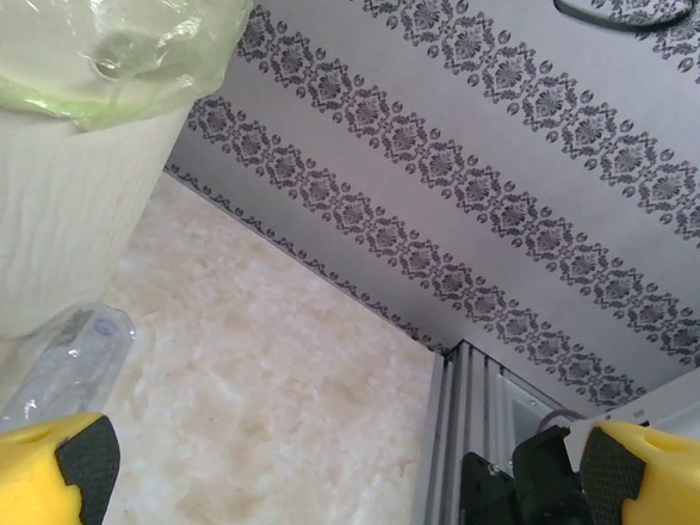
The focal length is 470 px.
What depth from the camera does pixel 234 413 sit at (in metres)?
0.427

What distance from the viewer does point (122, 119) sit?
0.270 m

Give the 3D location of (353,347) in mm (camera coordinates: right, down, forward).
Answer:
(4, 106, 583)

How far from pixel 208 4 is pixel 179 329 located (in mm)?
309

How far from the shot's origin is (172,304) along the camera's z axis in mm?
482

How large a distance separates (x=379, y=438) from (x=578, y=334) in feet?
1.189

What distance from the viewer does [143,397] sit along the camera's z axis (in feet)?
1.286

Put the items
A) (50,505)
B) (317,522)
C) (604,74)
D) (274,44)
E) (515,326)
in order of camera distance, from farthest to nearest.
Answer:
(515,326) > (274,44) > (604,74) > (317,522) > (50,505)

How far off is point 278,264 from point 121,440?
1.034 feet

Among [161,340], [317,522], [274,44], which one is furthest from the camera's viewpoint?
[274,44]

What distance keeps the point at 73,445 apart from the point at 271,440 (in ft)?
1.223

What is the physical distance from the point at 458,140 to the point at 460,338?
1.001ft

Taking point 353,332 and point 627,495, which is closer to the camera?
point 627,495

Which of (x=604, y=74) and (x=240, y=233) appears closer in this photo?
(x=604, y=74)

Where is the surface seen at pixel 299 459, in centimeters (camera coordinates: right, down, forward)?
(-4.6, 18.2, 42.7)

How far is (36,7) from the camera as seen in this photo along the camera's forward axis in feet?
0.665

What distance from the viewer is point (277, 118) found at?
654 millimetres

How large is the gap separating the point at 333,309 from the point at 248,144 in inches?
10.70

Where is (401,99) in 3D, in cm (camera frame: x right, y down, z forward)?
(6.5, -20.7, 60.1)

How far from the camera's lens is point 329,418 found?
0.482 metres

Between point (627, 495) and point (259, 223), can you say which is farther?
point (259, 223)

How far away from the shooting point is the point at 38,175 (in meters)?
0.268

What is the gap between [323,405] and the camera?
0.489 meters
